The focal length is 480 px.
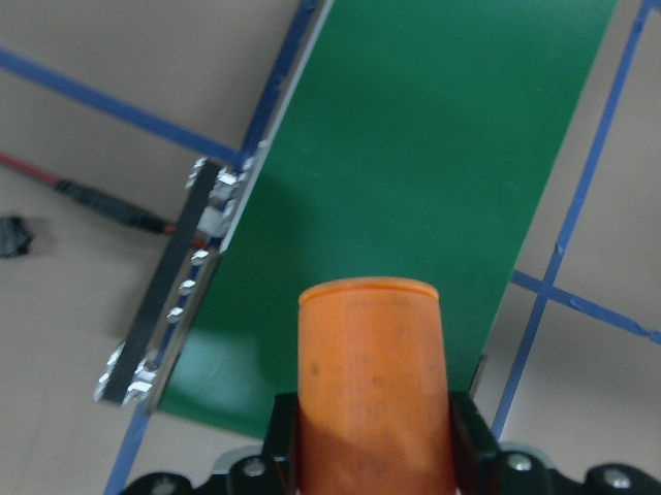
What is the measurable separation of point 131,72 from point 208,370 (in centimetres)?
17.4

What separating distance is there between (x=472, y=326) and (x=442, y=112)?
0.11m

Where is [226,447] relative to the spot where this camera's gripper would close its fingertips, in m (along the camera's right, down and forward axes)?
(-0.079, 0.066, 0.137)

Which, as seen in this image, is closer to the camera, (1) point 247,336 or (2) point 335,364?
(2) point 335,364

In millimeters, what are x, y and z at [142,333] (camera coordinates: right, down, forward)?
(-88, 39, 219)

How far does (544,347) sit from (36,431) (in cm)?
33.9

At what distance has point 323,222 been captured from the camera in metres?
0.23

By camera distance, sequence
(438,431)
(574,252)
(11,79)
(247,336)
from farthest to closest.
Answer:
(574,252)
(11,79)
(247,336)
(438,431)

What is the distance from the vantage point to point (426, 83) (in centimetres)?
24.4

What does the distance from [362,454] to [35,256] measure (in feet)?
0.74

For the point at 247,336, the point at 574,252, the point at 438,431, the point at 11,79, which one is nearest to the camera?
the point at 438,431

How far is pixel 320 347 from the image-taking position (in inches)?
5.55

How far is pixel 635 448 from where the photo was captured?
0.39 meters

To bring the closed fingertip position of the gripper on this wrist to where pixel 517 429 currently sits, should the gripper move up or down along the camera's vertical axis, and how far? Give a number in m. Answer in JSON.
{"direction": "down", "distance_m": 0.077}

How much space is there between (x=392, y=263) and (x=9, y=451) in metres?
0.24

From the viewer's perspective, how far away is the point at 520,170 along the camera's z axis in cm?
25.9

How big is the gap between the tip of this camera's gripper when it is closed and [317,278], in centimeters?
8.7

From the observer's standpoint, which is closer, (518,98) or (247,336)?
(247,336)

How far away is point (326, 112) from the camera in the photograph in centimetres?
23.2

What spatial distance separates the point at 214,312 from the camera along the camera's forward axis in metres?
0.22

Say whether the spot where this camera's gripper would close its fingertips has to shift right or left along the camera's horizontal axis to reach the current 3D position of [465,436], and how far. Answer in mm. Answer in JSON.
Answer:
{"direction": "right", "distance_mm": 23}

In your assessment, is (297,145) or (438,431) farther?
(297,145)

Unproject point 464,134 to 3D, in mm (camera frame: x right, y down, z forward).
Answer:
(68, -60, 250)

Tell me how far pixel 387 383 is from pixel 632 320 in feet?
1.10

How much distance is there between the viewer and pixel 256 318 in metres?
0.23

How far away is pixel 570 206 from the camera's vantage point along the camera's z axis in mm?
359

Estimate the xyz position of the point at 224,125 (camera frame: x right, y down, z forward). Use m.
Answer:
(-0.065, -0.075, 0.287)
